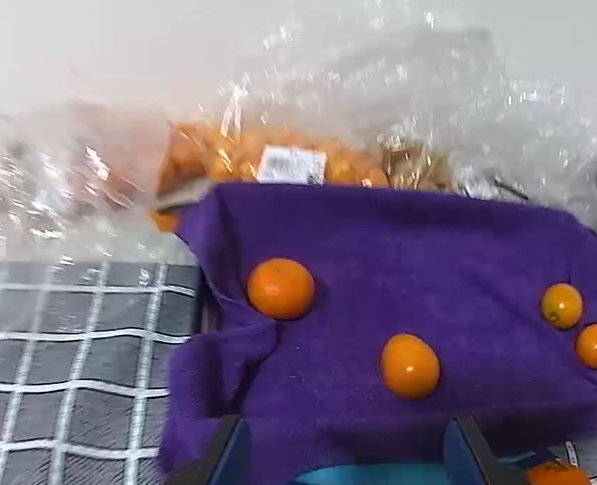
Q1. What's the depth of the purple towel at column 426, row 260 in this frame, in centimetres? Leave out the unit.
A1. 33.7

Q2. Compute the depth of the spot at column 178, row 173 in camera coordinates. Report lengths in centimetres. Leave out the unit.
A2. 41.1

Q3. How much distance lies between the purple towel at column 426, row 260 and the spot at column 553, row 295, point to point, in centimetres? Leave out the unit.
A3. 10.4

Q4. Between the spot at column 29, row 295 and the spot at column 468, row 98, which is further from where the shot was taken?
A4. spot at column 468, row 98

Q5. Give me the range from the camera to the spot at column 113, row 357. Report lengths in centimetres. Leave out the unit.
A5. 24.0

